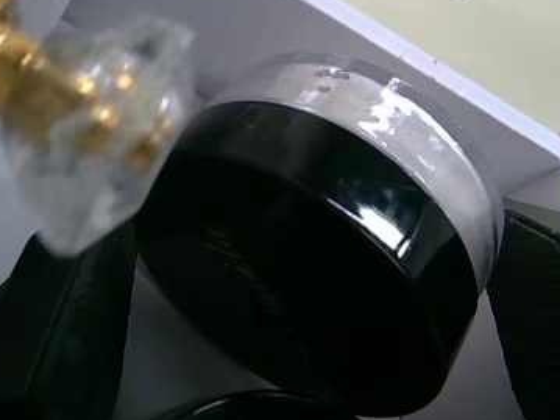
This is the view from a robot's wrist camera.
Question: How far does the camera sit from the spot at 448,256 (mm)? Spell it out.
Answer: seventy-four millimetres

Question: I'm wondering how far the spot at 300,350 is from the spot at 510,250. Report lengths in mm. Spell it out.
Answer: thirty-one millimetres

Question: How far does the spot at 261,311 lie from the point of view of this shot (mm)? Spell it out.
Answer: eighty-six millimetres

Question: Between the spot at 490,269 and the spot at 448,256, how far is it (mm)? Spell it out.
Answer: thirteen millimetres

Question: I want to know how far the spot at 261,311 is from the spot at 523,275. Report lengths in mm. Spell it out.
Answer: thirty-four millimetres

Question: Need depth of the spot at 523,275 from the camera. Report lengths in mm. Spell it out.
Answer: eighty millimetres

Question: Give me the range from the camera to the spot at 510,250. Report lengths in mm. Spell it out.
Answer: eighty-four millimetres

